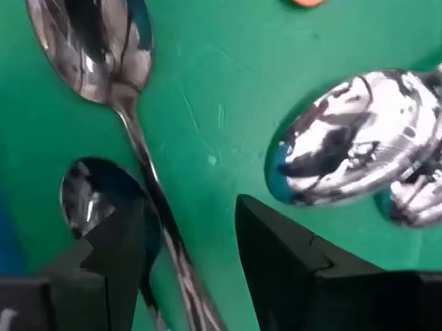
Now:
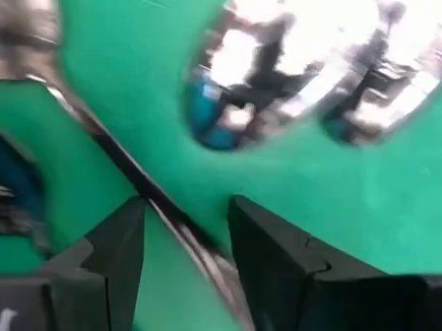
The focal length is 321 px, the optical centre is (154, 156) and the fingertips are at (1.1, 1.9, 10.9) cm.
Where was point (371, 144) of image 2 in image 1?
[412, 225]
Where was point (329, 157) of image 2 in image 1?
[375, 226]
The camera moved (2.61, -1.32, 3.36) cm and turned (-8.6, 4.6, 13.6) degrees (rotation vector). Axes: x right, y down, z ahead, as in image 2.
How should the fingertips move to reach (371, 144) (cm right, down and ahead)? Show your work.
In image 1: (412, 225)
Lens distortion: small
Without the rotation = (412, 225) rotated by (8.6, -4.6, -13.6) degrees = (373, 119)
Disparity in y = 119 - 144 = -25 px
Pixels from centre = 119 - 156 = -37 px
Depth = (focal length * move down - pixels from centre * move ahead) / disparity = (321 * (-1.32) - (-37) * 3.36) / (-25) = (-423.72 - (-124.32)) / (-25) = -299.4 / (-25) = 12.0 cm
Right of the camera = (x - centre x) * depth / focal length = (371 - 154) * 12.0 / 321 = 8.1 cm
Down from the camera = (y - centre y) * depth / focal length = (144 - 156) * 12.0 / 321 = -0.4 cm
Offset = (right, down, depth) - fingertips = (8.1, -0.4, 12.0) - (1.1, 1.9, 10.9) = (7.0, -2.3, 1.1) cm
Is that point where the fingertips would close? no
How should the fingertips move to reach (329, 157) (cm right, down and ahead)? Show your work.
In image 1: (375, 226)
Lens distortion: small
Without the rotation = (375, 226) rotated by (8.6, -4.6, -13.6) degrees = (341, 128)
Disparity in y = 128 - 157 = -29 px
Pixels from centre = 128 - 156 = -28 px
Depth = (focal length * move down - pixels from centre * move ahead) / disparity = (321 * (-1.32) - (-28) * 3.36) / (-29) = (-423.72 - (-94.08)) / (-29) = -329.64 / (-29) = 11.4 cm
Right of the camera = (x - centre x) * depth / focal length = (329 - 154) * 11.4 / 321 = 6.2 cm
Down from the camera = (y - centre y) * depth / focal length = (157 - 156) * 11.4 / 321 = 0.0 cm
Offset = (right, down, depth) - fingertips = (6.2, 0.0, 11.4) - (1.1, 1.9, 10.9) = (5.1, -1.9, 0.5) cm
Is that point where the fingertips would close? no
